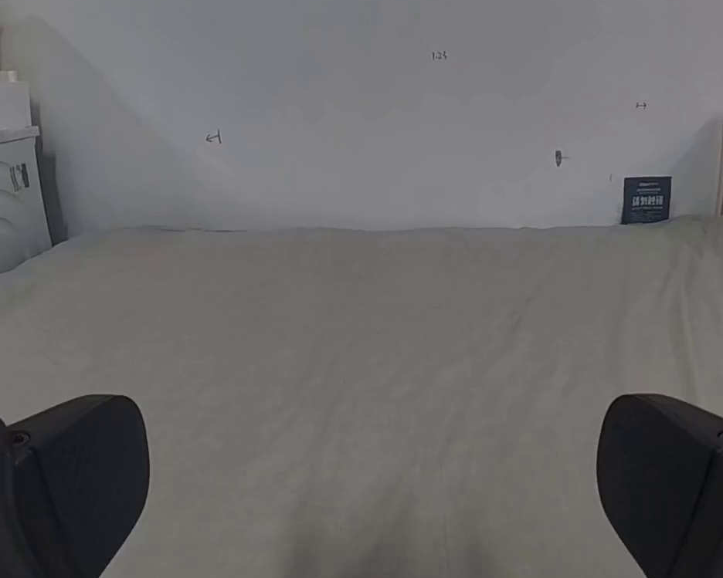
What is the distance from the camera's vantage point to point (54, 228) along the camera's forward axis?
1323 millimetres

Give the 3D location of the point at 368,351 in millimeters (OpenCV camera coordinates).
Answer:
(9, 87, 607)

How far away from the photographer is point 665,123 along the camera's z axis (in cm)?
103.5

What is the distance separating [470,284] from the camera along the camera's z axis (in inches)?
31.20

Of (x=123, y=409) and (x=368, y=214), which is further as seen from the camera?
(x=368, y=214)

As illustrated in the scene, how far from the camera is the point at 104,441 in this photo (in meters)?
0.08

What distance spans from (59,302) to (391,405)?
2.170 feet

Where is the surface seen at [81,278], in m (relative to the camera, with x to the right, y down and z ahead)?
(-0.610, 0.004, 0.842)

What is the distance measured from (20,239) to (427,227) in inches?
47.82

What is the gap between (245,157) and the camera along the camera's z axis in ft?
3.85

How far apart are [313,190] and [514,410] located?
2.915 feet

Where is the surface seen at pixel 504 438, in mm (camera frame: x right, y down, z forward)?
(148, 163, 438)

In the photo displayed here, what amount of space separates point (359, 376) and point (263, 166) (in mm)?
819

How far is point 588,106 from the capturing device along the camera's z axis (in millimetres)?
1042

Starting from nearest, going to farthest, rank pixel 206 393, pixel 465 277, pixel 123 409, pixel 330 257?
1. pixel 123 409
2. pixel 206 393
3. pixel 465 277
4. pixel 330 257

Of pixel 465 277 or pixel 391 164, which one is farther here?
pixel 391 164

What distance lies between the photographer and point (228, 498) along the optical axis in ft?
1.26

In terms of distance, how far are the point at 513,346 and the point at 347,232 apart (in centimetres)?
63.2

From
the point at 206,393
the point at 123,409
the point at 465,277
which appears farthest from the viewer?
the point at 465,277

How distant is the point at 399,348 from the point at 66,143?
130.8 centimetres

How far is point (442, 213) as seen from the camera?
1198 mm

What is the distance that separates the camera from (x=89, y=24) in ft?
3.38
